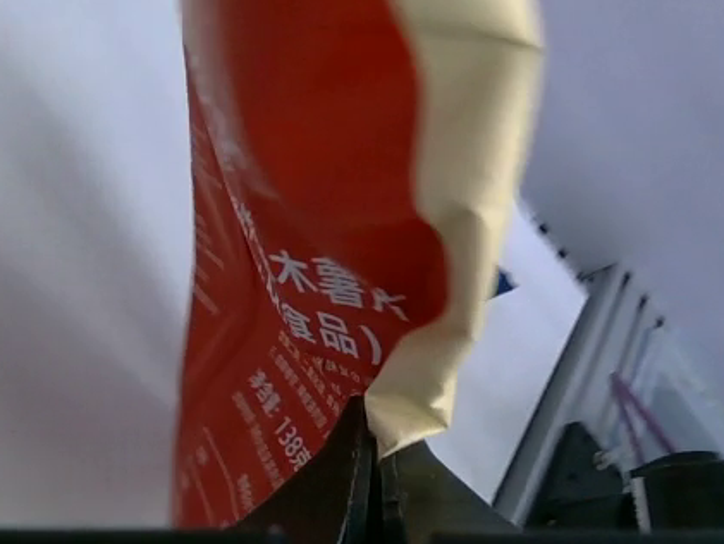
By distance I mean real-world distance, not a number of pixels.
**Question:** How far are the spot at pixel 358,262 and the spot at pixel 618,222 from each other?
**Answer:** 55.8cm

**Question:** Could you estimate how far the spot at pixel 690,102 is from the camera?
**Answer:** 53.7cm

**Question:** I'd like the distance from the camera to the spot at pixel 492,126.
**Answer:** 9.8cm

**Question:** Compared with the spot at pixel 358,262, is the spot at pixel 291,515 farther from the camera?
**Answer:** no

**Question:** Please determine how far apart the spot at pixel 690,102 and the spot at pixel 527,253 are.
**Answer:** 17.6cm

